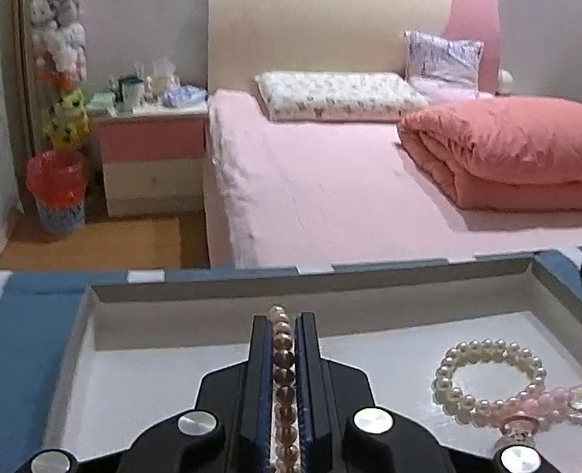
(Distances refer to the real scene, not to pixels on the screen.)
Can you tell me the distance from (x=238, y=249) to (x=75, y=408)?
0.795m

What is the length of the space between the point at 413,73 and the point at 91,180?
5.039 feet

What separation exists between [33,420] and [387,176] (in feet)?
4.017

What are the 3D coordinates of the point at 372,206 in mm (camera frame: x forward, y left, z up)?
(1169, -202, 73)

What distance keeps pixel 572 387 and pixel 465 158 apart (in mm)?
1005

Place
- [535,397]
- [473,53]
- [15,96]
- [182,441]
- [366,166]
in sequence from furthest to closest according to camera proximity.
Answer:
1. [473,53]
2. [15,96]
3. [366,166]
4. [535,397]
5. [182,441]

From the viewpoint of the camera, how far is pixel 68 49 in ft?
5.483

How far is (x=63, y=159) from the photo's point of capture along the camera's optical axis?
70.36 inches

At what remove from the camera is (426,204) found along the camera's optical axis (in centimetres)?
119.5

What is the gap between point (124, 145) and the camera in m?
1.785

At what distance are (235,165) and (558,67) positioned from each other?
85.01 inches

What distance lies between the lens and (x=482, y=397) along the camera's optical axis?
25.1cm

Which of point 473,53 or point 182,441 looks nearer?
point 182,441

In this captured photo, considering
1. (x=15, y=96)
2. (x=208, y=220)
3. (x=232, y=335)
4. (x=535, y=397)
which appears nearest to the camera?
(x=535, y=397)

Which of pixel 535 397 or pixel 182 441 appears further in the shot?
pixel 535 397

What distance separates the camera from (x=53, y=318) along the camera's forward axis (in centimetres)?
29.2

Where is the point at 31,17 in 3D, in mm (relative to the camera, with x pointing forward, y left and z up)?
(1577, 1059, 880)

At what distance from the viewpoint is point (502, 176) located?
1106 mm

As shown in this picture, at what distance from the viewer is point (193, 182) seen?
1.909m

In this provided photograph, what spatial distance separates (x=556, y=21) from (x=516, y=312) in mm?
2672

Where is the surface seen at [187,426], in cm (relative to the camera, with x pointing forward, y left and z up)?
(7.4, 1.7, -3.2)

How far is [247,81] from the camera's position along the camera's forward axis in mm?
2017

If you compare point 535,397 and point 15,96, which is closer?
point 535,397
